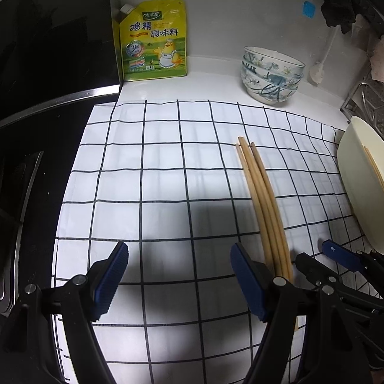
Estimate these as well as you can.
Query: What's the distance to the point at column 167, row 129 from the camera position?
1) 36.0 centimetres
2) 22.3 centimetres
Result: 2
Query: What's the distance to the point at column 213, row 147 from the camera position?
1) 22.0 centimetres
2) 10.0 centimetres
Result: 1
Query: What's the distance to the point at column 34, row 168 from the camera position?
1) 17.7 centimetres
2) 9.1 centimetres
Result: 1
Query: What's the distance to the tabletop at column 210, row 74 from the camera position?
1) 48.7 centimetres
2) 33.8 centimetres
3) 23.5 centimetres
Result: 2
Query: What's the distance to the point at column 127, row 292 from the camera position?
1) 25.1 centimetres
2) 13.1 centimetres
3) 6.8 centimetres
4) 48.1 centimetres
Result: 2
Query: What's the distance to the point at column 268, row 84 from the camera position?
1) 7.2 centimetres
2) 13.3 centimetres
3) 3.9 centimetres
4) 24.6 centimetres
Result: 4
